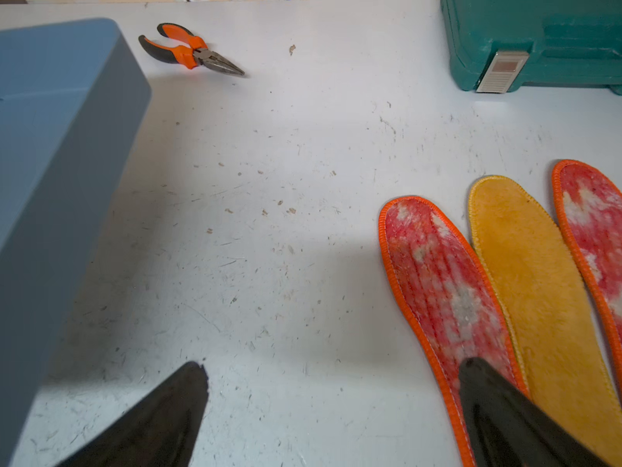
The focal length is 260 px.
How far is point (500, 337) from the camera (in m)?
0.193
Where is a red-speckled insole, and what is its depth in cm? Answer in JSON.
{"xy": [442, 290], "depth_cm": 21.0}
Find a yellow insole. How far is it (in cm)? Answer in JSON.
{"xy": [523, 251], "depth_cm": 22.1}
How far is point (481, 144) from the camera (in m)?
0.276
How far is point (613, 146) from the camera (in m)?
0.271
